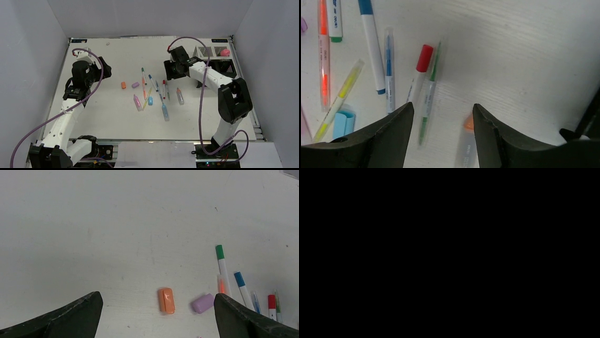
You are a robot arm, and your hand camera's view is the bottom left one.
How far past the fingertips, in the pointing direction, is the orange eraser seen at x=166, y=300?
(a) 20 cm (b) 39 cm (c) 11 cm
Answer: (c) 11 cm
